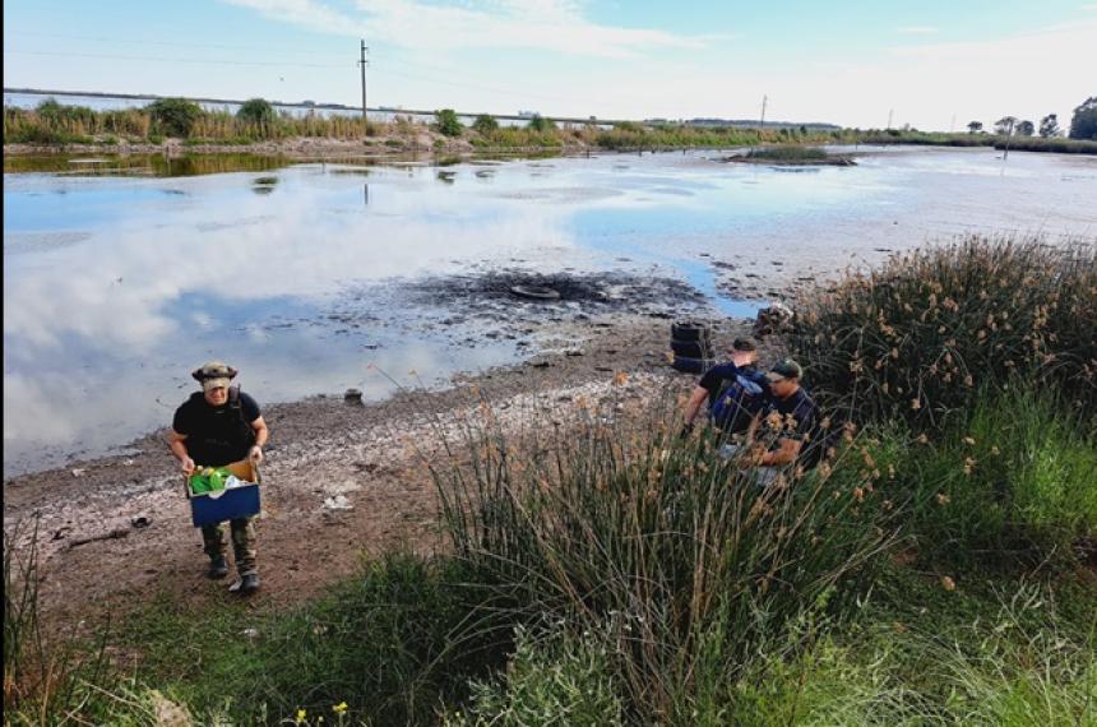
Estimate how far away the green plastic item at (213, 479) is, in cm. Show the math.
Edge pixels: (188, 480), (232, 478)
Real span: about 26.2 cm
Span in the image = sqrt((232 - 188)^2 + (480 - 478)^2) = 44 px
Focal length: about 790 px
Distance from the camera = focal length * real span / span in the image = 790 * 26.2 / 44 = 470.4 cm
